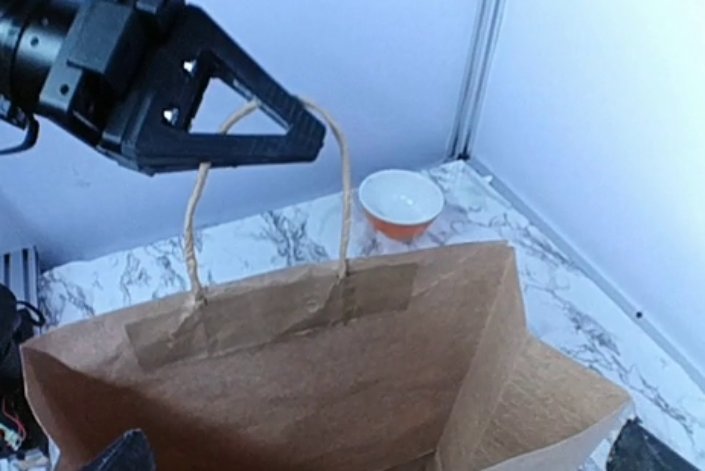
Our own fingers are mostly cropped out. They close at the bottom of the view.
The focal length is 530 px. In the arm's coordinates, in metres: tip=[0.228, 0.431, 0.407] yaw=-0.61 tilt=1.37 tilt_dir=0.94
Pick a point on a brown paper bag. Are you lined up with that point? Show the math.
Brown paper bag: at (381, 392)
Where the gripper would land if lowered straight down: below the image
Gap right in the image ≈ 0.022 m
Gap up in the image ≈ 0.146 m
Image right, in the arm's axes = (cos(yaw), sin(yaw)) = (cos(-0.61), sin(-0.61)) = (0.820, -0.573)
Image up, in the arm's axes = (-sin(yaw), cos(yaw)) = (0.573, 0.820)
Move = gap right × image right + gap up × image up = 0.022 × (0.820, -0.573) + 0.146 × (0.573, 0.820) = (0.102, 0.107) m
Goal = tip + move = (0.228, 0.431) + (0.102, 0.107) = (0.330, 0.538) m
Length of the move = √(0.102² + 0.107²) = 0.148 m
Lined up (within 0.02 m)? 0.148 ≥ 0.02, so no
